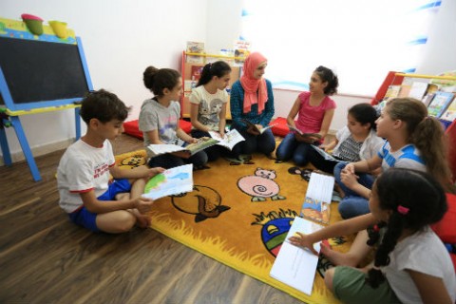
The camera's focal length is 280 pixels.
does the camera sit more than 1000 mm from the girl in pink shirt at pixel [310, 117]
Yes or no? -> Yes
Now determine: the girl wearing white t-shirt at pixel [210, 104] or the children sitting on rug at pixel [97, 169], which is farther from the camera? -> The girl wearing white t-shirt
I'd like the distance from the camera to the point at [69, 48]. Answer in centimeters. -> Roughly 204.9 cm
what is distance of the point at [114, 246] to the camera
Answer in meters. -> Roughly 1.335 m
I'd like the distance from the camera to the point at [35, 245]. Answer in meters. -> Roughly 1.316 m
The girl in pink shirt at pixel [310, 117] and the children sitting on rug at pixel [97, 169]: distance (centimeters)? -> Roughly 169.3 cm
